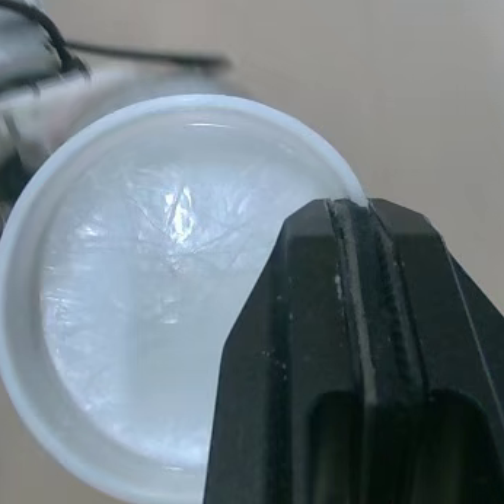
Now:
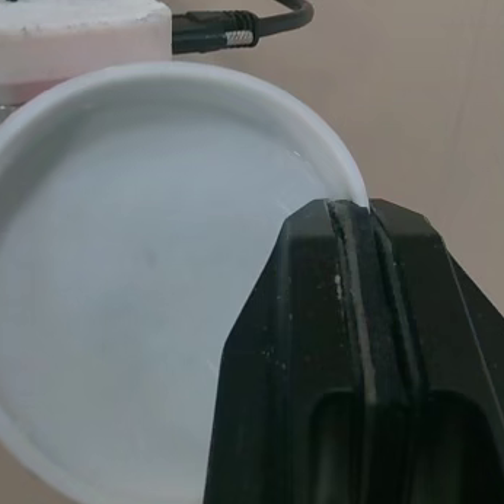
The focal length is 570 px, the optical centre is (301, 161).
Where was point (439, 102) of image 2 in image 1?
[358, 105]
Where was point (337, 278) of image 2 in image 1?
on the gripper
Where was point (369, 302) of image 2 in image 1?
on the gripper
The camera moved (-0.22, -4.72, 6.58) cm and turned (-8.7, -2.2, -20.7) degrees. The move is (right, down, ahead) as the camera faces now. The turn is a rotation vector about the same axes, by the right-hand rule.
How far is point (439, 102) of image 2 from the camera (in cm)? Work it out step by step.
Same point in image 1: (358, 105)
Lens distortion: small
With the camera's turn undone = (358, 105) rotated by (8.7, 2.2, 20.7) degrees = (414, 46)
Shift in y = 46 - 102 = -56 px
Pixels from centre = 46 - 161 = -115 px
Depth = (focal length * move down - pixels from centre * move ahead) / shift = (570 * (-4.72) - (-115) * 6.58) / (-56) = (-2690.4 - (-756.7)) / (-56) = -1933.7 / (-56) = 34.5 cm
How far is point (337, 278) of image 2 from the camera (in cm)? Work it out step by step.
Same point in image 1: it moves with the camera, so can't triangulate
Depth by eye: about 6.8 cm
